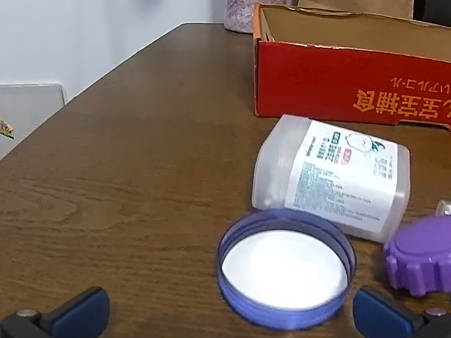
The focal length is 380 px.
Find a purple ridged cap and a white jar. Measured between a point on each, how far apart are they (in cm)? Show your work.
Purple ridged cap: at (435, 252), depth: about 15.7 cm
White jar: at (344, 176), depth: about 18.9 cm
Difference across the image: about 5.1 cm
Depth difference = 18.9 - 15.7 = 3.2 cm
Straight-line distance = sqrt(difference across the image^2 + depth difference^2) = sqrt(5.1^2 + 3.2^2) = 6.0 cm
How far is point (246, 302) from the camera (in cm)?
16.2
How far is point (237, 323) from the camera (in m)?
0.17
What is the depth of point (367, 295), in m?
0.13
